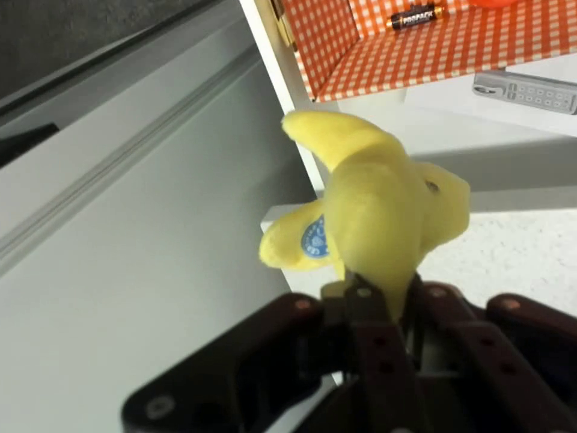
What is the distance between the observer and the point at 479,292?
378 mm

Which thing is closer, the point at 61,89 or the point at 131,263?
the point at 131,263

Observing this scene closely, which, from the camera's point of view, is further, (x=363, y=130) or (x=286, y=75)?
(x=286, y=75)

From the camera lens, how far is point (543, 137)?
1.419ft

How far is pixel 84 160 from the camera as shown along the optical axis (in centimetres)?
37.4

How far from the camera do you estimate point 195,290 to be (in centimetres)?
47.1

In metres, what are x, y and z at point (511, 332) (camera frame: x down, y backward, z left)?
(0.030, -0.114, -0.058)

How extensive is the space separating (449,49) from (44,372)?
405mm

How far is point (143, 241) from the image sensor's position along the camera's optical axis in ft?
1.370

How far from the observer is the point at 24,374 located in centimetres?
32.9

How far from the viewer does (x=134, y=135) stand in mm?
414

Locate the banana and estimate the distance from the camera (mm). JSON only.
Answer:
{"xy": [374, 210], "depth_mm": 147}

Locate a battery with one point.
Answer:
(416,16)

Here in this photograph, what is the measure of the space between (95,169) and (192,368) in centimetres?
33.0

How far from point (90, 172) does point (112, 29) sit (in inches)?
51.66

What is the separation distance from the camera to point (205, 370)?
0.313 feet

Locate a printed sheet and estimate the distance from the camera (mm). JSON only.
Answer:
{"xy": [567, 89], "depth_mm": 393}

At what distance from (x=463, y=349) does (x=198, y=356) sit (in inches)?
2.31

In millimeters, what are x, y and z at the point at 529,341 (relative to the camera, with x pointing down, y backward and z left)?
(32, -111, -61)

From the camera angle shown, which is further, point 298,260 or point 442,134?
point 442,134
